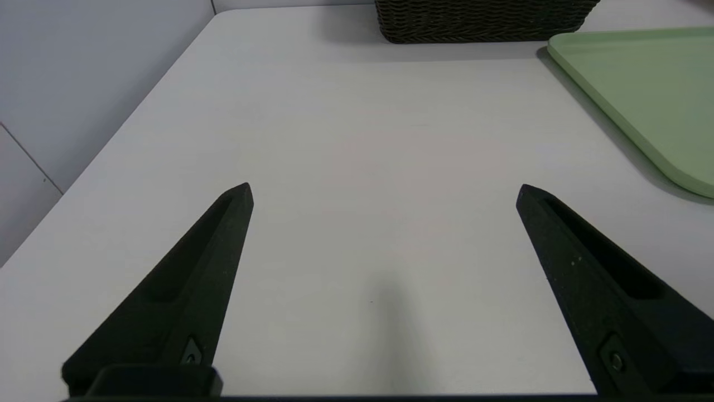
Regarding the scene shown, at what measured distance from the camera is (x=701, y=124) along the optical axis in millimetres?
292

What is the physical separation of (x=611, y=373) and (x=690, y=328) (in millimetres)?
18

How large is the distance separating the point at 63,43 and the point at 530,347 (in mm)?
397

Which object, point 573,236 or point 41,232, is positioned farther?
point 41,232

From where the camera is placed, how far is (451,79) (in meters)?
0.369

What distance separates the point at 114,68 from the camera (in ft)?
1.135

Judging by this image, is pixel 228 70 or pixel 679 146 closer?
pixel 679 146

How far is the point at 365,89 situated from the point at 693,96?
299mm

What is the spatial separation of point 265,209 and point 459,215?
130 mm

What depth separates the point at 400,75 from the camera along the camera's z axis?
0.379 metres

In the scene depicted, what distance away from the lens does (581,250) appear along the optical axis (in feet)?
0.290

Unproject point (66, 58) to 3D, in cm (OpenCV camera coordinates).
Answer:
(-23.8, -11.8, 29.2)

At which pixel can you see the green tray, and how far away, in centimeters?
[642, 89], 33.5 centimeters

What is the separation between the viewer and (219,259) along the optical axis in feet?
0.301

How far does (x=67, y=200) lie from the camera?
10.31 inches

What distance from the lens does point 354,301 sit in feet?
0.637

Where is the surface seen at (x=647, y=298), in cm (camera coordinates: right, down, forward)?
(6.2, 2.0, 7.6)
